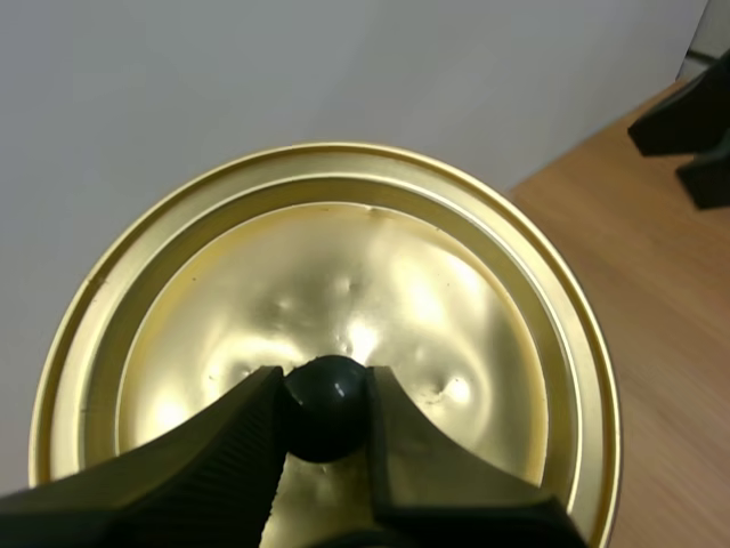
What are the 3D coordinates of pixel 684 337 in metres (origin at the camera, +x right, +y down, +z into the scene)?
(0.301, 0.062, 0.424)

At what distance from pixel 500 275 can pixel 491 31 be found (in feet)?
1.06

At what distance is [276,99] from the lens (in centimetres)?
31.5

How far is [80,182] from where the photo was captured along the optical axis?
0.28 meters

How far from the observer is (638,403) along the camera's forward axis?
0.40 m

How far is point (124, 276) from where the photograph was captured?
141mm

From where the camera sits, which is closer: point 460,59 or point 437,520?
point 437,520

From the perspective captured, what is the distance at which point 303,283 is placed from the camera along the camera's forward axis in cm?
15.1

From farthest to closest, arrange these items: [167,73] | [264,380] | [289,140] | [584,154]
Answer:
[584,154]
[289,140]
[167,73]
[264,380]

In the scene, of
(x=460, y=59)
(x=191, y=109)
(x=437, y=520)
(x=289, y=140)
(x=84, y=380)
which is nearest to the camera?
(x=437, y=520)

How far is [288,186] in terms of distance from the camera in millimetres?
152

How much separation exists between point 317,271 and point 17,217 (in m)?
0.23

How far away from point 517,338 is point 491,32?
34.0cm

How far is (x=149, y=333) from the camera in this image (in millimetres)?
147

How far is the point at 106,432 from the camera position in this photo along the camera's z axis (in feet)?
0.45

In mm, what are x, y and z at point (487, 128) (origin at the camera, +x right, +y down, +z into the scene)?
(122, -154, 472)

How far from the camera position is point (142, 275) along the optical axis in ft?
0.47

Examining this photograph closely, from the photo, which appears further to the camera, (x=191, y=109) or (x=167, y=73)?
(x=191, y=109)

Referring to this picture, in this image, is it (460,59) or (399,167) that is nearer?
(399,167)

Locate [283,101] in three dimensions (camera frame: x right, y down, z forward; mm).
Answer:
(-65, -124, 319)

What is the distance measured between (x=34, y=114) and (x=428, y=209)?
23.0 cm

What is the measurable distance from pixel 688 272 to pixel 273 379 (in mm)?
500
